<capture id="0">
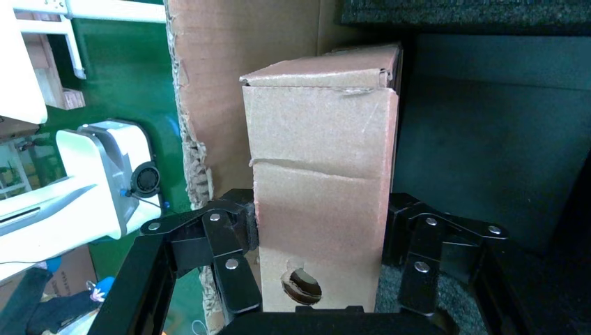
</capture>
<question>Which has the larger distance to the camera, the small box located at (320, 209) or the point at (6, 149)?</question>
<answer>The point at (6, 149) is more distant.</answer>
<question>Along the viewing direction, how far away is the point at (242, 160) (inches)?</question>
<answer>Its depth is about 7.6 inches.</answer>
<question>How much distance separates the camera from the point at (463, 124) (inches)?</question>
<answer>Looks like 11.1 inches.</answer>
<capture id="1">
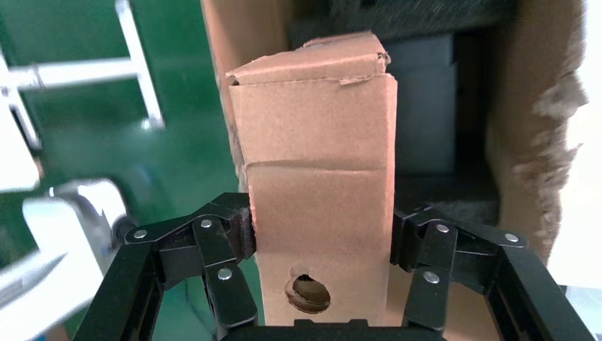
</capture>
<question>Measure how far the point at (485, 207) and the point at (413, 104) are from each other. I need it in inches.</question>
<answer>About 6.6 inches apart.</answer>
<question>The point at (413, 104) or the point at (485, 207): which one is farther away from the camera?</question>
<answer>Looks like the point at (413, 104).</answer>
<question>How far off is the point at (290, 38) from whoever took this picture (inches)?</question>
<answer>Maybe 18.0 inches.</answer>
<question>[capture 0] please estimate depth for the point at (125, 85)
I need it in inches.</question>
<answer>The camera is 65.5 inches from the point at (125, 85).</answer>
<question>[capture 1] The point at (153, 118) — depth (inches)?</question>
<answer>Roughly 60.5 inches.</answer>
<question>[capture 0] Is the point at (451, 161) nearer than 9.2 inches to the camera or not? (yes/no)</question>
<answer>no</answer>
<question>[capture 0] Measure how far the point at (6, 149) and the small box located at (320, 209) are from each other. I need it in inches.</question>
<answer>Approximately 140.3 inches.</answer>
